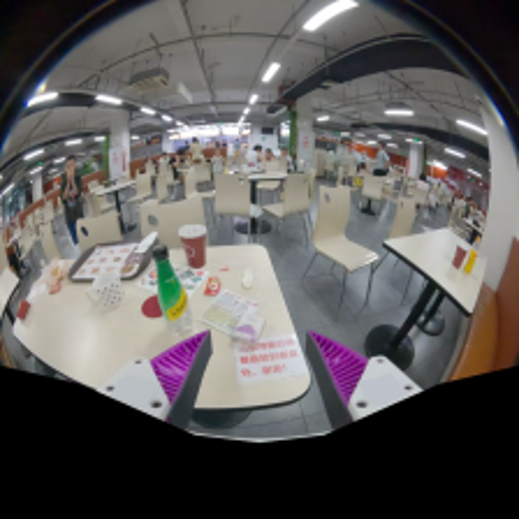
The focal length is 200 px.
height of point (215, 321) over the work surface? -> ~0.0 cm
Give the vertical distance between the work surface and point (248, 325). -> ~2.1 cm
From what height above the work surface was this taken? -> ~37.4 cm
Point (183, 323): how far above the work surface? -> ~3.6 cm
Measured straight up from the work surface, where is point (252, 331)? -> ~2.1 cm
